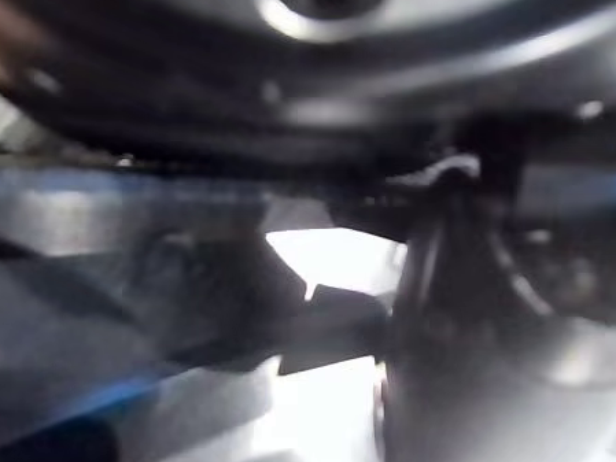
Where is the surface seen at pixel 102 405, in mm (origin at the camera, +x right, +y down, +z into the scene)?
(-42, 35, 81)

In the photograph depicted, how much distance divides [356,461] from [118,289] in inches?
3.95

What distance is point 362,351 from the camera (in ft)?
0.362

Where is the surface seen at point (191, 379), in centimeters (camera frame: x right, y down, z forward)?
(-2.7, 3.4, 9.1)

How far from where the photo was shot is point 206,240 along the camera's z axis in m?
0.082

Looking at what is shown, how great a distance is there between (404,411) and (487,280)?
0.034 meters

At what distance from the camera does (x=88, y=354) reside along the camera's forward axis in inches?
3.03

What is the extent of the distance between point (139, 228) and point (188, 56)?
3.4 cm

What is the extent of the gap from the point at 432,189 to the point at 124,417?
0.077m

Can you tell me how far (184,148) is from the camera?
2.51 inches

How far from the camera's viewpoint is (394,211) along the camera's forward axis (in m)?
0.087

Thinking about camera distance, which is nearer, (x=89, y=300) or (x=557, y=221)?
(x=557, y=221)

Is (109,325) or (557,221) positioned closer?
(557,221)

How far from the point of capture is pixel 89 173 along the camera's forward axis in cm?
6.5

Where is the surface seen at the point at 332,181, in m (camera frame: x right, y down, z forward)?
(0.005, -0.009, 0.077)

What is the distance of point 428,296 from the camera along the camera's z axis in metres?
0.064

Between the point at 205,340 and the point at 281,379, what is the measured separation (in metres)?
0.026

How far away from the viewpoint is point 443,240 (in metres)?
0.061

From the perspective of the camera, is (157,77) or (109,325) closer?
(157,77)

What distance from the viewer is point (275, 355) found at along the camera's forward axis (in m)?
0.102
